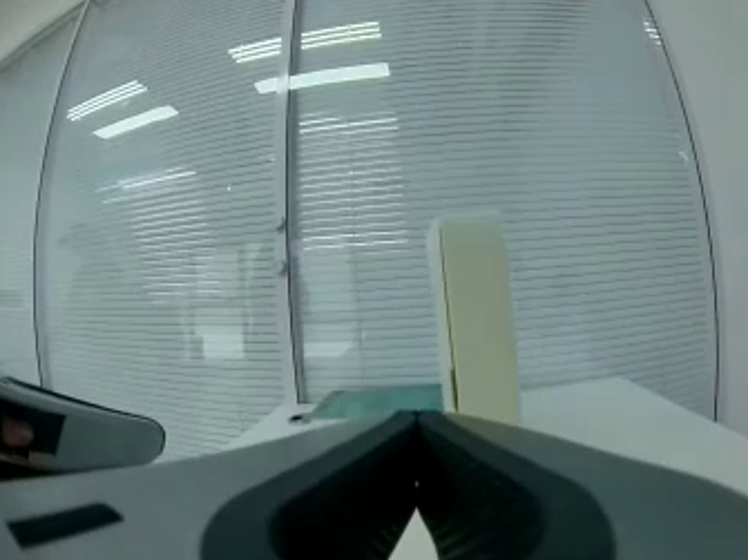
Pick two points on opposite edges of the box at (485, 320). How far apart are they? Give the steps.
Real size ≈ 6.4 cm
Edges: (437, 326), (513, 318)
Apparent size = √((513 − 437)² + (326 − 318)²) = 76 px
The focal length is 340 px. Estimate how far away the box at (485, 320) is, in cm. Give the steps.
Depth = focal length × real size ÷ apparent size = 340 × 6.4 ÷ 76 = 28.6 cm
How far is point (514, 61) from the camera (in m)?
0.813
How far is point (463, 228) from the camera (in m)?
0.283
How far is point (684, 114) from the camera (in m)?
0.760
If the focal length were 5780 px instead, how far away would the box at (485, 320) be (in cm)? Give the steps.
Depth = focal length × real size ÷ apparent size = 5780 × 6.4 ÷ 76 = 486.7 cm
